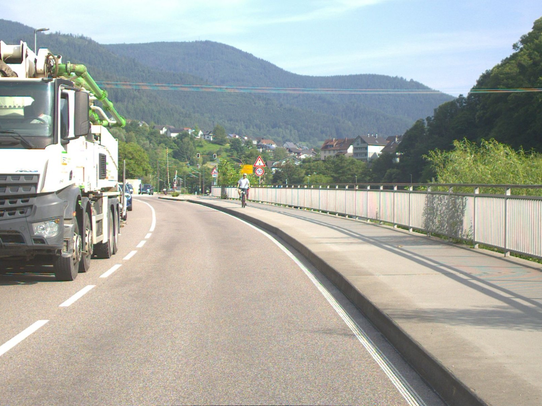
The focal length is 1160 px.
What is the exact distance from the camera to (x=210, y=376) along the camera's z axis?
361 inches

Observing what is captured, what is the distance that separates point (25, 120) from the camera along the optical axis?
64.3 ft

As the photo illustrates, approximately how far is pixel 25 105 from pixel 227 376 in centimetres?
1153

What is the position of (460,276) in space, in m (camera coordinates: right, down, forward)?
(2.59, 1.00, 15.92)

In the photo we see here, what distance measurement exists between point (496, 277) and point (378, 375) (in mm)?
7002

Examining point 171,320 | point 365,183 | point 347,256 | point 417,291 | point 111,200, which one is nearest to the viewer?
point 171,320

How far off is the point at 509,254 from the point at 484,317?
29.2ft

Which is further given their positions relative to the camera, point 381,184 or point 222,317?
point 381,184

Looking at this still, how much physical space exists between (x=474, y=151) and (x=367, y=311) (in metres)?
10.3

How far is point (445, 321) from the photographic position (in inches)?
440

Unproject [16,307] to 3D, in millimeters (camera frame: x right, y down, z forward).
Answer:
(-3194, 1297, 14505)

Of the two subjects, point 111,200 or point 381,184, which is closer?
point 111,200

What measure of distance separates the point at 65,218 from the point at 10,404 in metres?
9.73

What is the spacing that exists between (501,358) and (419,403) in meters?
1.00

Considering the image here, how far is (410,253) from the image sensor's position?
20.9 meters

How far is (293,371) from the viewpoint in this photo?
947cm

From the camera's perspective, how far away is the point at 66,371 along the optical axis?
30.7 ft

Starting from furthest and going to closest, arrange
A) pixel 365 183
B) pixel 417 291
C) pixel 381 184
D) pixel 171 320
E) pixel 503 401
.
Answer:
pixel 365 183 → pixel 381 184 → pixel 417 291 → pixel 171 320 → pixel 503 401

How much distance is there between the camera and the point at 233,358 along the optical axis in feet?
33.2

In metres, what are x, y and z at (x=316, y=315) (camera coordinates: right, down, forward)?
(0.52, 1.28, 13.31)

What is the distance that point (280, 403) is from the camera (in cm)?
814

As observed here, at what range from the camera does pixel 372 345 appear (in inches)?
431

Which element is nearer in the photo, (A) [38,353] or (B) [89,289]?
(A) [38,353]
